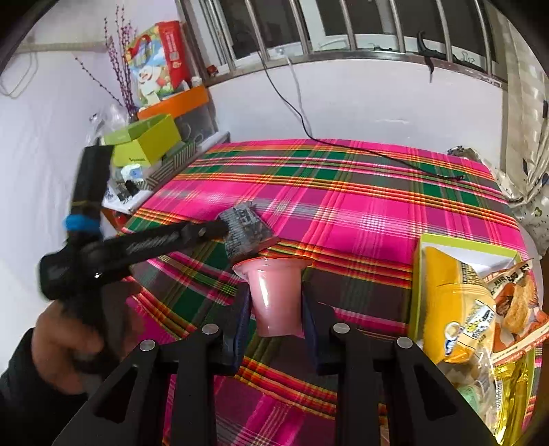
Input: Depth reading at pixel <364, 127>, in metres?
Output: 0.533
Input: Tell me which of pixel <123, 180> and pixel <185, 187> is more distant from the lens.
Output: pixel <123, 180>
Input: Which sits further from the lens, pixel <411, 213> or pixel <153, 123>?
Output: pixel <153, 123>
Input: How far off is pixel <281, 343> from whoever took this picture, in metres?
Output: 0.173
